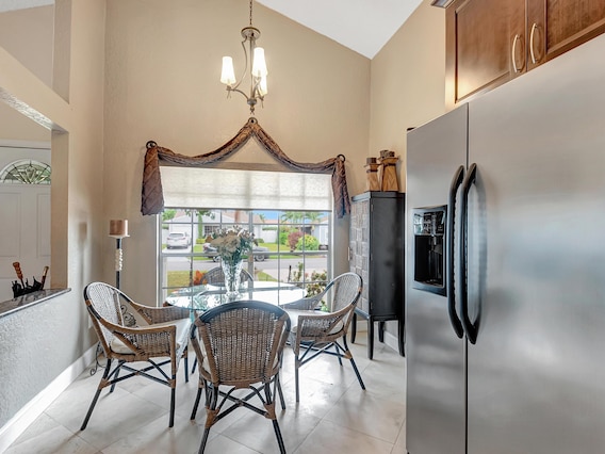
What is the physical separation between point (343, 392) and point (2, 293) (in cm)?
389

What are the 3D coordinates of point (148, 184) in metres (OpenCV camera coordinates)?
(-1.70, -0.47, 3.58)

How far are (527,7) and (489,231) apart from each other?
998 mm

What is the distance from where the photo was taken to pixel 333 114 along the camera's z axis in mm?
4265

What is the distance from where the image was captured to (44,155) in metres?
3.72

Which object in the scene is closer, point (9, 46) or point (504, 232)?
point (504, 232)

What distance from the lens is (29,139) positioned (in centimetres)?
357

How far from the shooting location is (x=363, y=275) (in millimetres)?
3623

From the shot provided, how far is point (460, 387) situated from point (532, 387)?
1.16ft

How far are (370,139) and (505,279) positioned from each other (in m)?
3.41

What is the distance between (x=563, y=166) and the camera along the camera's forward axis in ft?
3.40

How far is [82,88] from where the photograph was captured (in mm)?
3036

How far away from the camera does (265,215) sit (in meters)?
4.18

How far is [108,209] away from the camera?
11.9 ft

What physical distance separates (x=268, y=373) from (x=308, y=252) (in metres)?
2.36

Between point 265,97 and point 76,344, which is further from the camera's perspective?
point 265,97

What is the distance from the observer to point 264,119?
403cm

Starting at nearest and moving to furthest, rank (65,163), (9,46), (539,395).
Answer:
(539,395)
(65,163)
(9,46)

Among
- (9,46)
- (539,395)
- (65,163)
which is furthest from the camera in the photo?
(9,46)

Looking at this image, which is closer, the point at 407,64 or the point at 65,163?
the point at 65,163

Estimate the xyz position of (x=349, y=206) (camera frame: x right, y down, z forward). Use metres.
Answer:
(0.58, -0.26, 4.14)

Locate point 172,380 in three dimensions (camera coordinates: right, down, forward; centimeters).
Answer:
(-92, 108, 228)

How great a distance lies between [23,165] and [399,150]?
14.1 ft
